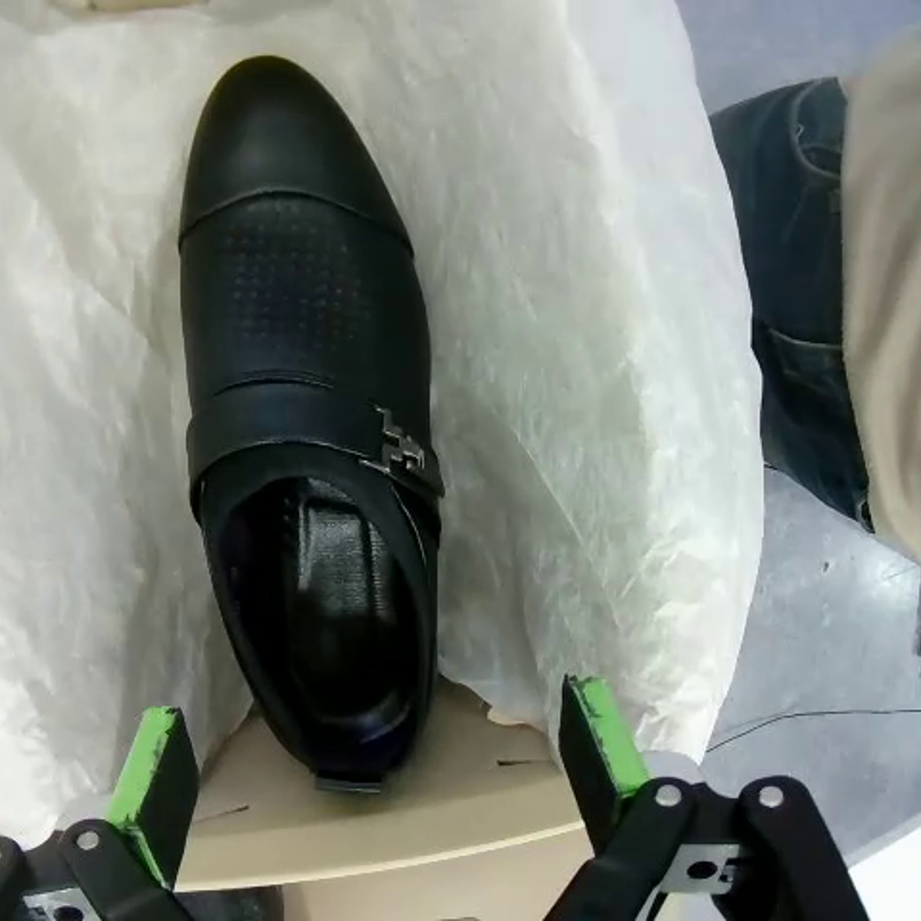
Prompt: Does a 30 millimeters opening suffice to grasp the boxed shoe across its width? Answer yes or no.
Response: No

